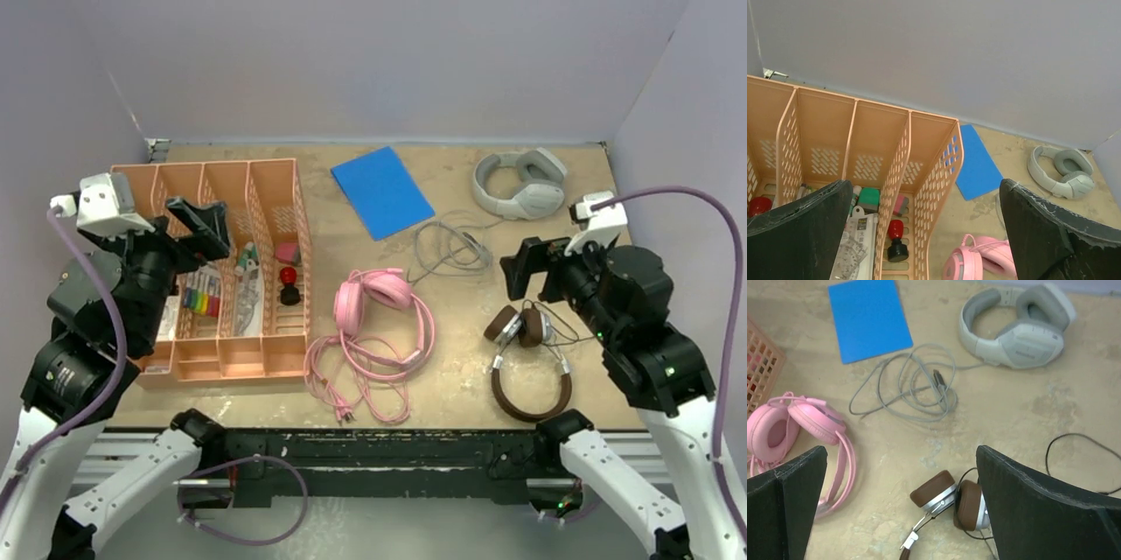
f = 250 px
<question>How far ahead of the fingertips is the brown earcups at (949, 498), measured along the gripper's pointing direction? Roughly is fine. Tell me briefly.</question>
<answer>7 cm ahead.</answer>
<question>Where does the brown earcups at (949, 498) sit, left or right, with respect to the gripper? Tell me briefly.</question>
<answer>That's right.</answer>
